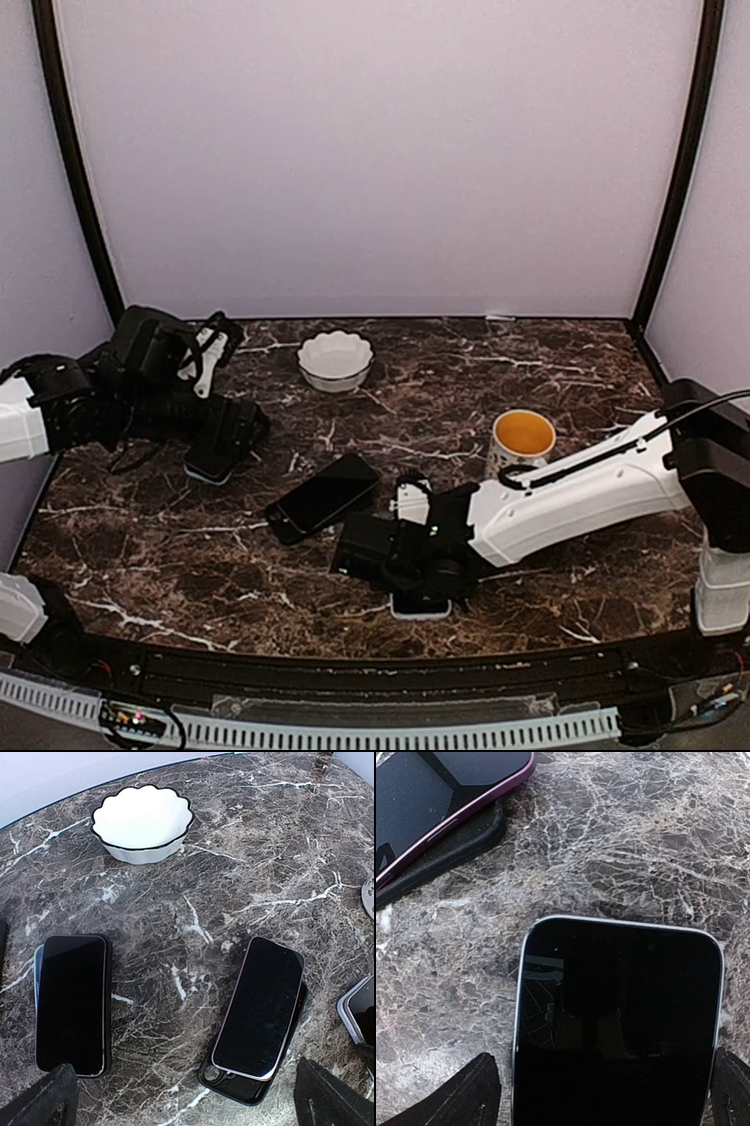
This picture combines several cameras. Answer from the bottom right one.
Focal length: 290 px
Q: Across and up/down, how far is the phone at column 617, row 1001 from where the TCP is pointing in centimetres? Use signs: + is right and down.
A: 0.4, -1.5
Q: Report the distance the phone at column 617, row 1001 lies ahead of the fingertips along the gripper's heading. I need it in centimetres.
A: 2.3
